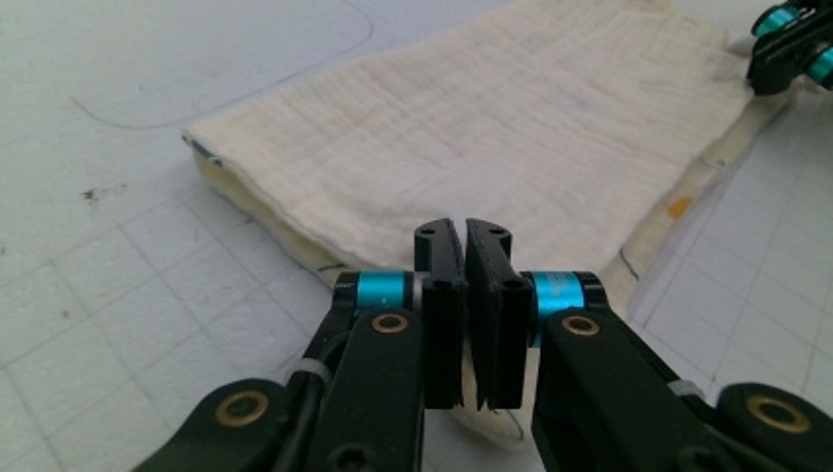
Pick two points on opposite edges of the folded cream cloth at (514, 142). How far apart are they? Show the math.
Actual size: about 22.6 cm
Edges: (227, 112), (729, 166)
Size in pixels = sqrt((729 - 227)^2 + (166 - 112)^2) = 505 px
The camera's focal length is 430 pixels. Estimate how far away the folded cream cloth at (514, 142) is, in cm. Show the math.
Distance = focal length * actual size / size in pixels = 430 * 22.6 / 505 = 19.2 cm
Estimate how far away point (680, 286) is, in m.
0.154
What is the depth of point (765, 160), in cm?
20.7
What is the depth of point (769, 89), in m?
0.225
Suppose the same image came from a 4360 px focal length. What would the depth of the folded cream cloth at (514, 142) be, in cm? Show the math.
Distance = focal length * actual size / size in pixels = 4360 * 22.6 / 505 = 195.1 cm
